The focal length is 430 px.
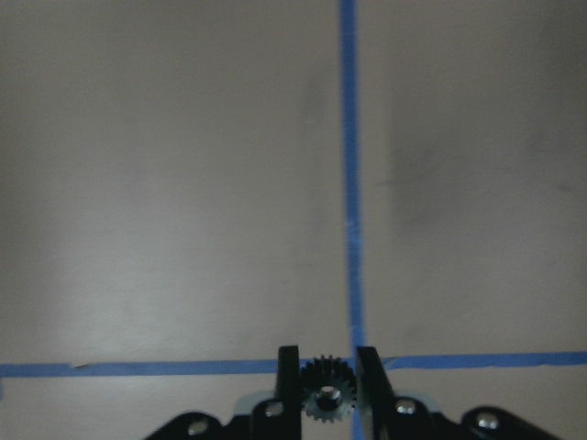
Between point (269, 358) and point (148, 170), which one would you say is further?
point (269, 358)

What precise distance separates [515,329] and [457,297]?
1.80 inches

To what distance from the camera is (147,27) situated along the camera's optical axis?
24.6 centimetres

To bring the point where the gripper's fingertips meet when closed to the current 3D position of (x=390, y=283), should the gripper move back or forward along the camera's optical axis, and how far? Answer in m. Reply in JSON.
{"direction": "forward", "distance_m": 0.113}

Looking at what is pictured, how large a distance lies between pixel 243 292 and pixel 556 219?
202 mm

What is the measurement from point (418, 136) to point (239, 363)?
0.18m

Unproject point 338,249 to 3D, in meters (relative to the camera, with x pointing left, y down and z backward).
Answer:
(-0.027, 0.019, -0.269)

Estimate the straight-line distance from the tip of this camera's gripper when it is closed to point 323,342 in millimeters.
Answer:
123

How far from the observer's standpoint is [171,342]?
0.28m

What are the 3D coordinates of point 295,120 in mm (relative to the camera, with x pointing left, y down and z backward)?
(0, -60, -255)

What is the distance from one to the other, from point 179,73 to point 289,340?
0.590 feet

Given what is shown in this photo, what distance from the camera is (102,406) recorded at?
11.38 inches

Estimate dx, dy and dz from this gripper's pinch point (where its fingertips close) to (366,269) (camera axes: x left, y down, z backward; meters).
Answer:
(-0.033, -0.026, -0.111)

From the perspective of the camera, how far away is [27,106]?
0.835 feet

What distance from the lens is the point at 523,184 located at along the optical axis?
0.859 ft

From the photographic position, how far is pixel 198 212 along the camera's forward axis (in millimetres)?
265

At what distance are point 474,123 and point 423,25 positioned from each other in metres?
0.07

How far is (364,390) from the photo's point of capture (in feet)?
0.43

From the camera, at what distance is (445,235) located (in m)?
0.27

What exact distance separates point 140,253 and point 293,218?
99mm

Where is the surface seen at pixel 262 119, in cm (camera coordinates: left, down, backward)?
(2.0, -6.0, -25.5)

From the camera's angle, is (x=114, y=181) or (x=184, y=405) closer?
(x=114, y=181)

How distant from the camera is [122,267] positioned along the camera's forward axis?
27.2 cm

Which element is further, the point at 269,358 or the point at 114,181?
the point at 269,358

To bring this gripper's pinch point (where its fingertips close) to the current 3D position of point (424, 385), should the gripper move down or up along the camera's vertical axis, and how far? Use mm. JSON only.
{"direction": "down", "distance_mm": 53}
